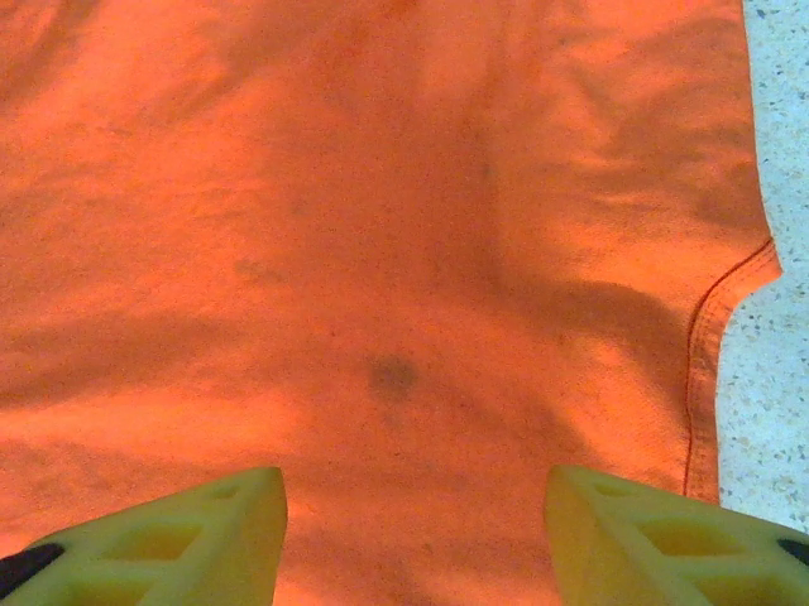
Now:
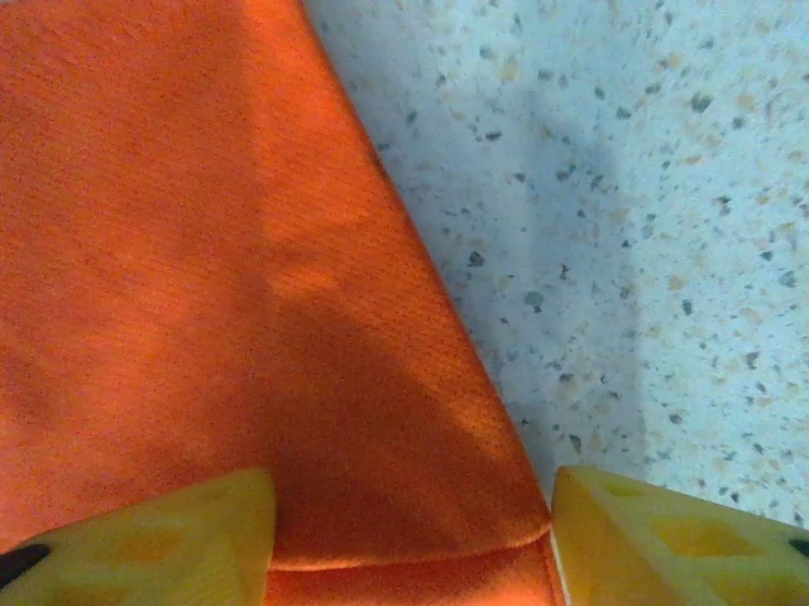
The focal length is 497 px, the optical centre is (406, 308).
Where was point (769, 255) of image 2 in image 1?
out of view
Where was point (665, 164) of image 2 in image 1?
out of view
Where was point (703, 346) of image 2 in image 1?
out of view
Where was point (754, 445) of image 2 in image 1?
out of view
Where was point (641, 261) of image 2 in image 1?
out of view
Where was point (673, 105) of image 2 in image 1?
out of view
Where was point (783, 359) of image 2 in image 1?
out of view
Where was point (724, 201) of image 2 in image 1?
out of view
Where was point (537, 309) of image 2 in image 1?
out of view
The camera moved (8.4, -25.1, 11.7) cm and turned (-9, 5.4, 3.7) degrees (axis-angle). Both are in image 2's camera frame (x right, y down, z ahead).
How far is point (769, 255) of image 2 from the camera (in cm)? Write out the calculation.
Same point in image 1: out of view, so can't triangulate
Depth: about 9.9 cm
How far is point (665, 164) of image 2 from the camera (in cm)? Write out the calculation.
Same point in image 1: out of view, so can't triangulate
Depth: about 10.0 cm
